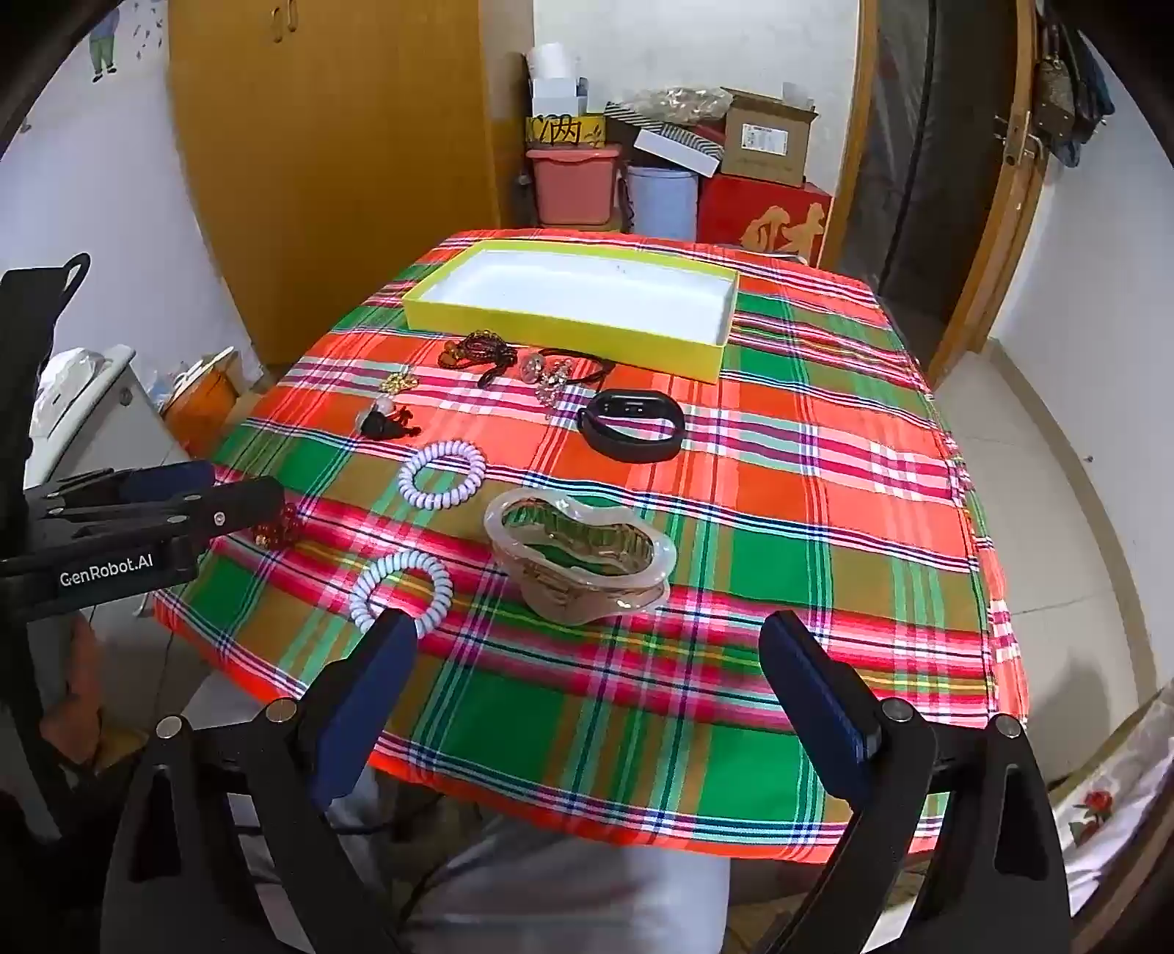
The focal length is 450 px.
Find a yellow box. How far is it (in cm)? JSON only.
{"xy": [646, 349], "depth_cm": 31.6}
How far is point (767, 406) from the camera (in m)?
0.30
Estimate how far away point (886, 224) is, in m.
1.26
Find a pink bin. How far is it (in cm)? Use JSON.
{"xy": [577, 180], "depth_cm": 90.0}
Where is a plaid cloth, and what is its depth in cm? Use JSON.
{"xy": [817, 488], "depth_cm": 25.5}
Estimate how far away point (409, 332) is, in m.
0.38
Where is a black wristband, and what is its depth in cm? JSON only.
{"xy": [637, 405], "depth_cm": 28.8}
